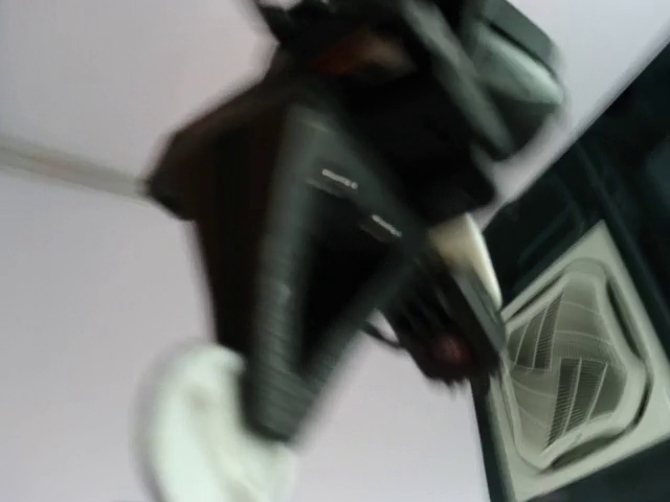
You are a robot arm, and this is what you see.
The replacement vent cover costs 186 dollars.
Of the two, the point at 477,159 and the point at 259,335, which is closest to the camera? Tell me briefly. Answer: Closer: the point at 259,335
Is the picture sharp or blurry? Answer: It is blurry.
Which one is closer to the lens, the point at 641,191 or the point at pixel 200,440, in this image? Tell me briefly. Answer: The point at pixel 200,440, by the look of it.
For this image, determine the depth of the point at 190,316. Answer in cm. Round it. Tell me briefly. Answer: It's roughly 81 cm from the lens.
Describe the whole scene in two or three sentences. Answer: A dark, angular mechanical object fills the middle of the view and is blurred, with a blurry white shape near its lower end. Behind it is a plain pale surface crossed by a thin strip on the left. On the right, a light-coloured square panel with slatted grilles is set against a dark background.
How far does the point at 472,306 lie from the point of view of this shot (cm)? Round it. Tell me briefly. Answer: About 19 cm.
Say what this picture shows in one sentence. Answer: A blurry black mechanical device appears in front of a pale surface, with a dark area and a light-coloured vented panel on the right.
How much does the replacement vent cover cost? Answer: 186 dollars
